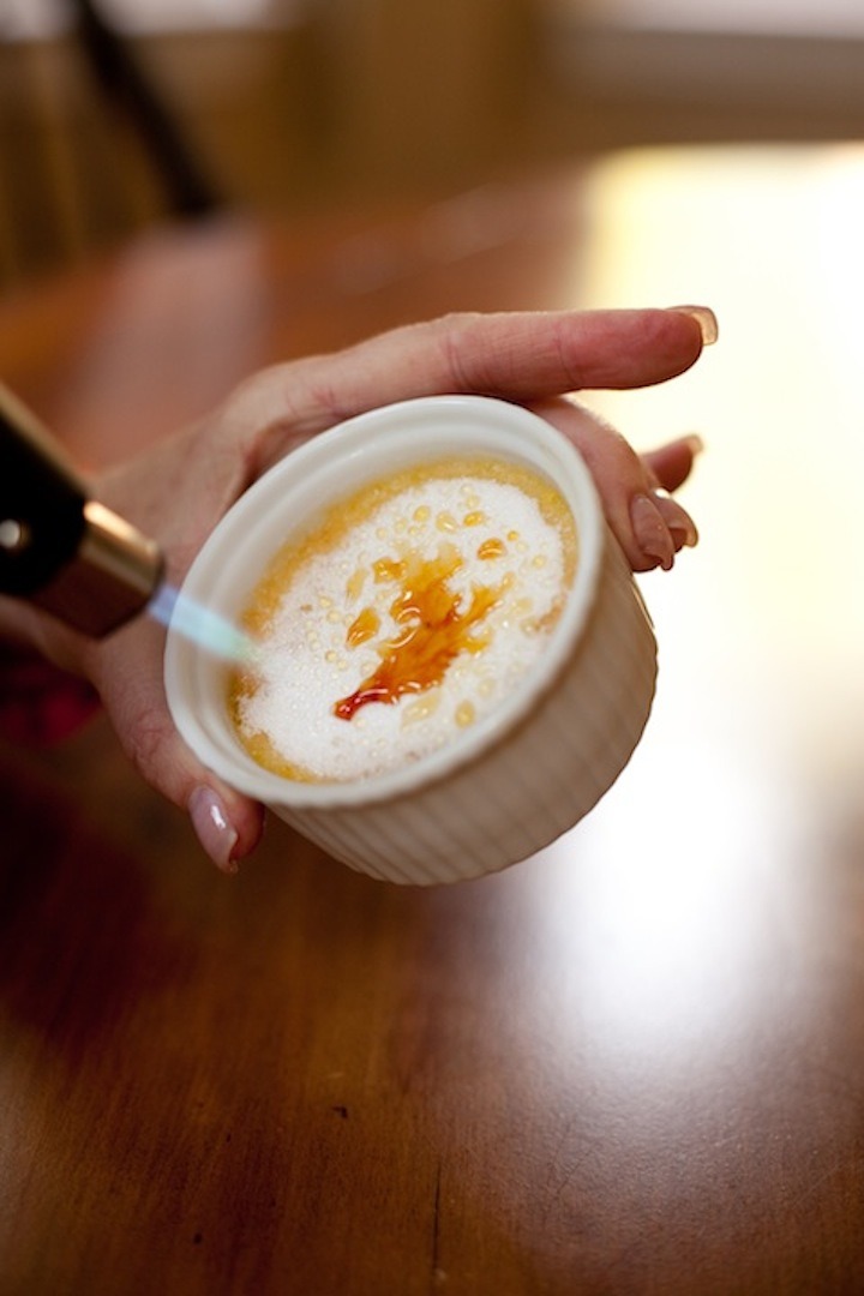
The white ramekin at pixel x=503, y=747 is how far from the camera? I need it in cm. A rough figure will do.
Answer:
36
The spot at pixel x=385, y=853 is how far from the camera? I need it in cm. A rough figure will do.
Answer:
38
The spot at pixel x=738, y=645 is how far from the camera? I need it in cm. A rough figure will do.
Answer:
48
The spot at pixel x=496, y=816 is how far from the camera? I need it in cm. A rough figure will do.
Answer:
37
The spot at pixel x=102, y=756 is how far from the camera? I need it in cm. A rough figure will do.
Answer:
49
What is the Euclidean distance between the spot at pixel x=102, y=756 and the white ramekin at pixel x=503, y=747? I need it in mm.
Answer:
158
